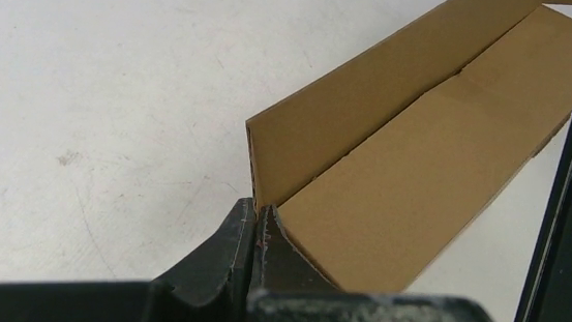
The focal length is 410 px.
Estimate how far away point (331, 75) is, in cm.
15.4
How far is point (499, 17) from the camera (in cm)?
23.5
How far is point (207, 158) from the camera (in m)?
0.402
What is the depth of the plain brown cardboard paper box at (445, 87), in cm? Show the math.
Physical span ≈ 8.9 cm
Edge pixels: (408, 26), (504, 186)
Span in pixels = √((504 - 408)² + (186 - 26)²) = 187 px
Depth = focal length × physical span / span in pixels = 410 × 8.9 / 187 = 19.5 cm
